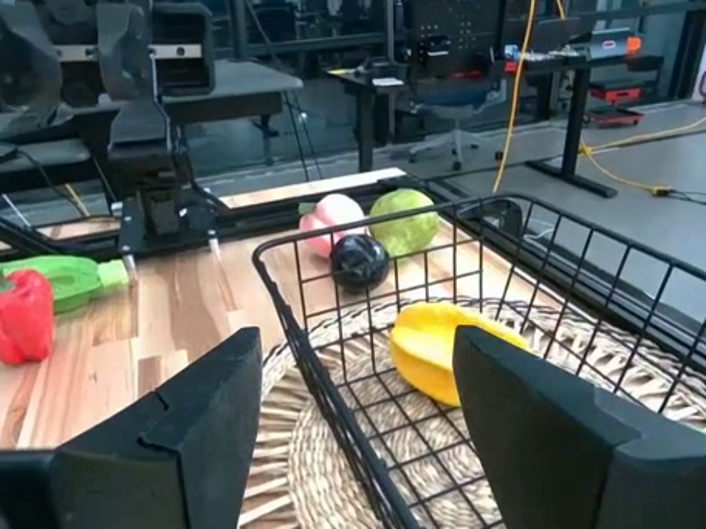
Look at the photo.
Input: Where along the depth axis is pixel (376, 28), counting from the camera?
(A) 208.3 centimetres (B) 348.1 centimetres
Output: B
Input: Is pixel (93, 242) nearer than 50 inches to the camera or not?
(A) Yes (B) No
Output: A
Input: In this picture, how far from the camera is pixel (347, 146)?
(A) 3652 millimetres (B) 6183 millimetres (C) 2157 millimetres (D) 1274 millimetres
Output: A
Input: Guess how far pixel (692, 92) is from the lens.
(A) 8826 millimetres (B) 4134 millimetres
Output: B
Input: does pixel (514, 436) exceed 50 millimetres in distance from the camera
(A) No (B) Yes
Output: B
